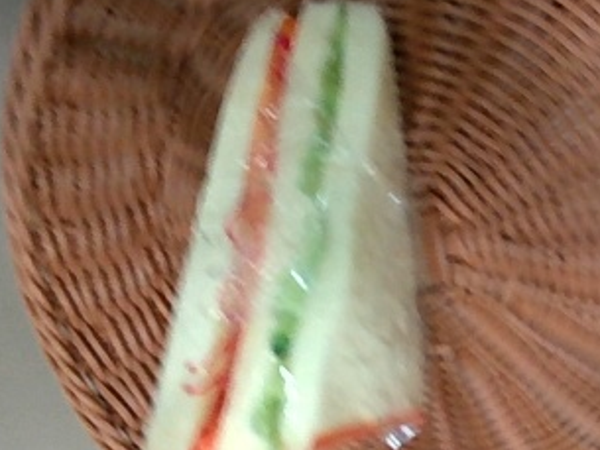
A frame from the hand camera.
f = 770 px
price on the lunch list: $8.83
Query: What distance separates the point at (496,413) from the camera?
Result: roughly 282 millimeters
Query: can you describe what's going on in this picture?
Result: a sandwich in clear plastic wrap is lying on a brown woven basket. it has white bread with layers of red and green filling, and the shot is a bit blurry. a bit of plain grey surface shows at the left edge.
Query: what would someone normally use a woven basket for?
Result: it's normally used for holding or carrying things like food.
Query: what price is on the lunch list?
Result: $8.83
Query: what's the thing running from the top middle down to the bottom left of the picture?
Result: it's a wrapped sandwich with white bread and red and green fillings.
